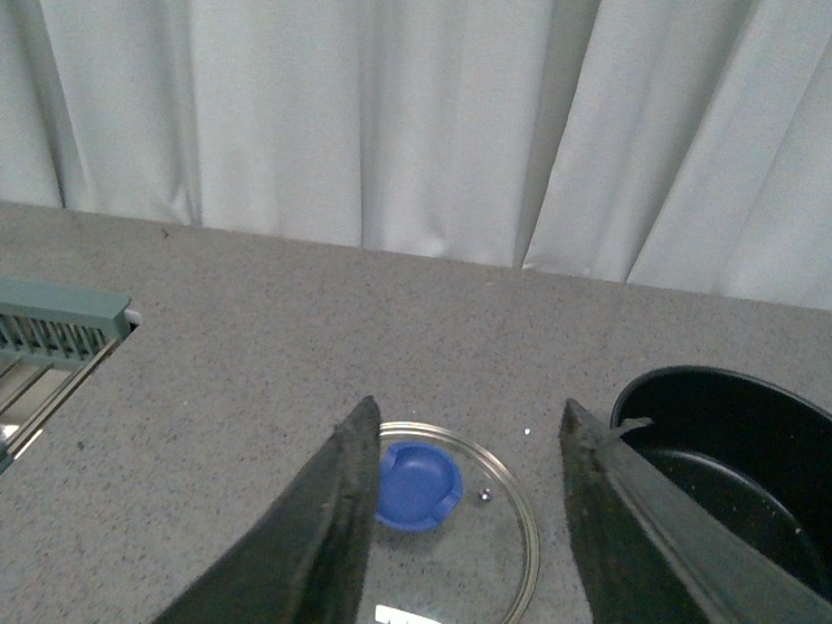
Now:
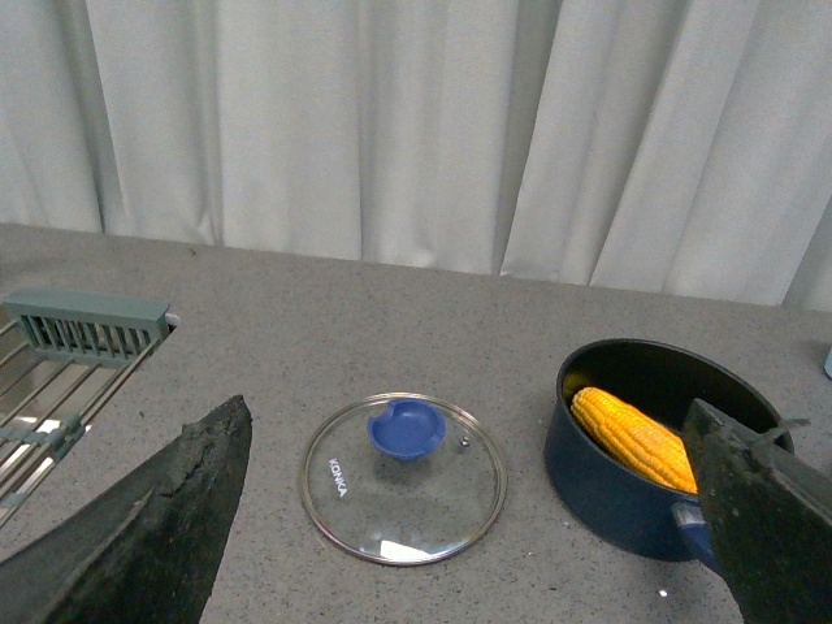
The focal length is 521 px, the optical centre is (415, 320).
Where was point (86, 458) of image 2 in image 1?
[1, 507]
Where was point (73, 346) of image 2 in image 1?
[19, 344]
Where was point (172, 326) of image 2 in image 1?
[133, 325]
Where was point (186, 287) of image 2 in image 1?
[153, 277]
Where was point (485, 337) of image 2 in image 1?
[507, 346]
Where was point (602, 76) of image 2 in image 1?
[664, 27]
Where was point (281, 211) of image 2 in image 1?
[268, 187]
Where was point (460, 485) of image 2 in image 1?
[479, 554]
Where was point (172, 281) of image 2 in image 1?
[137, 269]
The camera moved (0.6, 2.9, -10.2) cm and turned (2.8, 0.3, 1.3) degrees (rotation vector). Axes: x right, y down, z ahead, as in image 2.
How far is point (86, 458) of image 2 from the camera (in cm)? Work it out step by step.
Same point in image 1: (1, 507)
Lens distortion: small
With the camera's turn undone = (1, 507) rotated by (-2.8, -0.3, -1.3) degrees = (-7, 547)
Parallax in x = -7 − 86 = -93 px
Pixels from centre = -7 − 415 = -422 px
Depth = (focal length × move right − pixels from centre × move ahead) ÷ parallax = (521 × 0.6 − (-422) × (-10.2)) ÷ (-93) = (312.6 − 4304.4) ÷ (-93) = -3991.8 ÷ (-93) = 42.9 cm
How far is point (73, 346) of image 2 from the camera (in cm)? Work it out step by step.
Same point in image 1: (19, 344)
Lens distortion: small
With the camera's turn undone = (19, 344) rotated by (-2.8, -0.3, -1.3) degrees = (14, 379)
Parallax in x = 14 − 73 = -59 px
Pixels from centre = 14 − 415 = -401 px
Depth = (focal length × move right − pixels from centre × move ahead) ÷ parallax = (521 × 0.6 − (-401) × (-10.2)) ÷ (-59) = (312.6 − 4090.2) ÷ (-59) = -3777.6 ÷ (-59) = 64.0 cm
